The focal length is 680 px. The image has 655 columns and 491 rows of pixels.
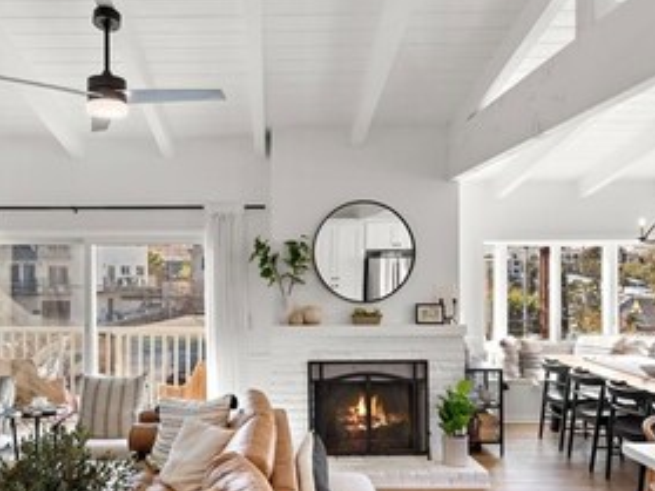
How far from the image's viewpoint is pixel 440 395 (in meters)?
5.46

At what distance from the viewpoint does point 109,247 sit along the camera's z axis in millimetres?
5729

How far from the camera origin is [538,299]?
7.45 metres

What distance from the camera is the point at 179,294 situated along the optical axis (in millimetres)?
5772

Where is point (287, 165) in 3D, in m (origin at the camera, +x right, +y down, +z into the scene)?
(-0.35, -0.64, 5.53)

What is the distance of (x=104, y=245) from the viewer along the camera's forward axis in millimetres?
5718

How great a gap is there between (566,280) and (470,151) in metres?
3.14

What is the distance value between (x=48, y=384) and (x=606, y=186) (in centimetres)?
577

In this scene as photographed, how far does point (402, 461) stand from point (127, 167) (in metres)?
3.29

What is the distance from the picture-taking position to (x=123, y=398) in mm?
4848

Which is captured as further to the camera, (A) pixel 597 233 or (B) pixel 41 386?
(A) pixel 597 233

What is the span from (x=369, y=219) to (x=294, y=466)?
113 inches

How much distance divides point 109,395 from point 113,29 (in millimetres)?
2725

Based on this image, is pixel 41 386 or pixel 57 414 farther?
pixel 41 386

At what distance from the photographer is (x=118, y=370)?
18.7 feet

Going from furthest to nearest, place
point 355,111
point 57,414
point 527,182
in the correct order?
1. point 527,182
2. point 355,111
3. point 57,414

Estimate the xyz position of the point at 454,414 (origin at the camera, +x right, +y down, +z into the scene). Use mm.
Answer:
(927, 1277, 5161)

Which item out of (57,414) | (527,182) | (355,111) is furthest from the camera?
(527,182)

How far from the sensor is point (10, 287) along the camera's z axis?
5.61 m

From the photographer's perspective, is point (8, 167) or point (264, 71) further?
point (8, 167)

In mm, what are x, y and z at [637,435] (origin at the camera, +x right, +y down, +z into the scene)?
(2275, 1427, 5258)

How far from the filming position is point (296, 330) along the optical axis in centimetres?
538

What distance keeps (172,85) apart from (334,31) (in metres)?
1.18
